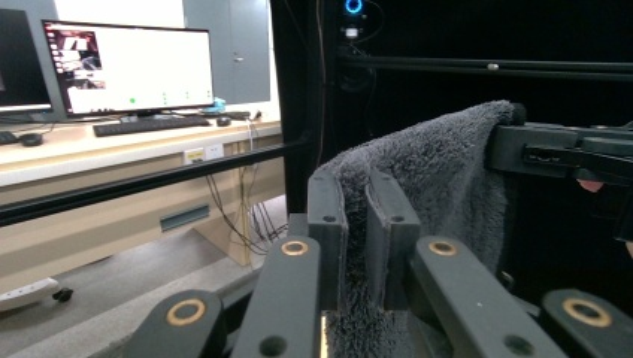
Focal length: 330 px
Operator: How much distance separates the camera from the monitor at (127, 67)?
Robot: 1.36 meters.
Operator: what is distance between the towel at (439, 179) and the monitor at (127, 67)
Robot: 1.55 meters.
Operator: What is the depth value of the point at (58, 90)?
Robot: 1.26 meters.
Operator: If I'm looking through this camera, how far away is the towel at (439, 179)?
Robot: 0.16 meters.
